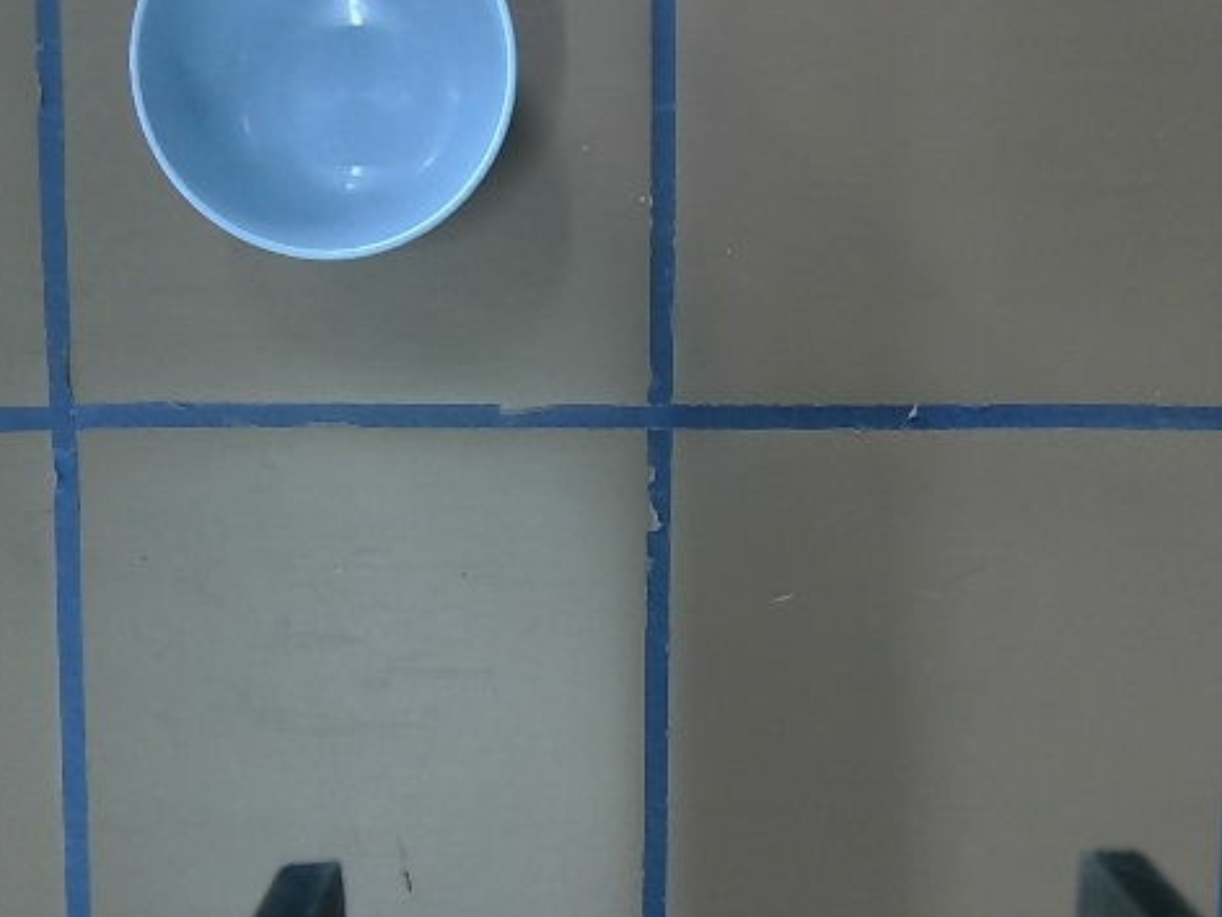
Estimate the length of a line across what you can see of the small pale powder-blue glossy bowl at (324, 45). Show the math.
True size ≈ 13.4 cm
Edge pixels: (130, 62), (513, 62)
Size in pixels = 513 - 130 = 383 px
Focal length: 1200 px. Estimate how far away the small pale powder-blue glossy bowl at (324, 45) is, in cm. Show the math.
Depth = focal length × true size / size in pixels = 1200 × 13.4 / 383 = 42.0 cm
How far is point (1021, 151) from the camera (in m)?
0.475
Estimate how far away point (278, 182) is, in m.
0.461
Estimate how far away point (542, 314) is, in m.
0.482
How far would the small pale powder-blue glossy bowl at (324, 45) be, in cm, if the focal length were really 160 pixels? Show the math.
Depth = focal length × true size / size in pixels = 160 × 13.4 / 383 = 5.6 cm
